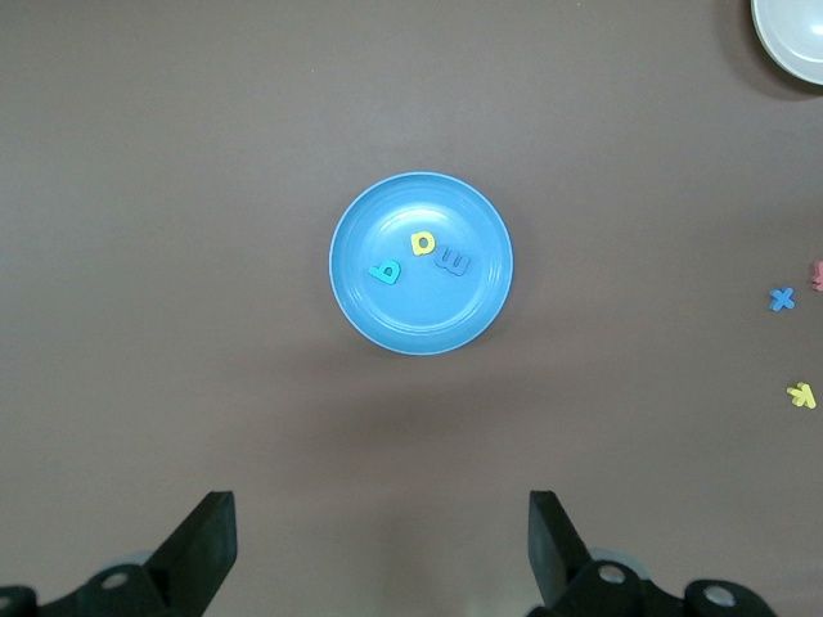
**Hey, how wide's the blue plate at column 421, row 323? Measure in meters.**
0.198 meters

